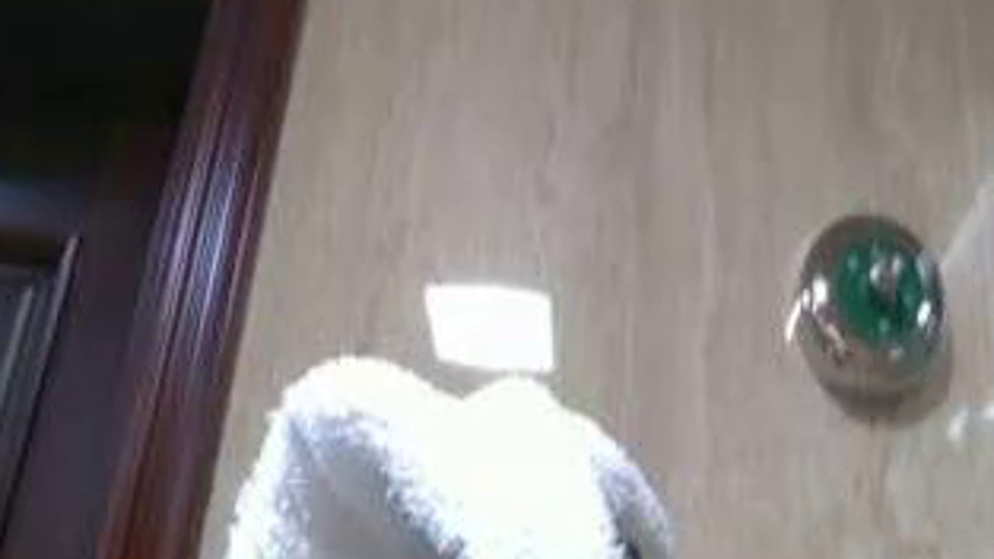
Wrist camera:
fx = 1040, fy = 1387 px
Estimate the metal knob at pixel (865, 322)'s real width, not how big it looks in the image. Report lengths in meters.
0.090 m
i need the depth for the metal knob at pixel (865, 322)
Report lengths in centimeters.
64.6 cm
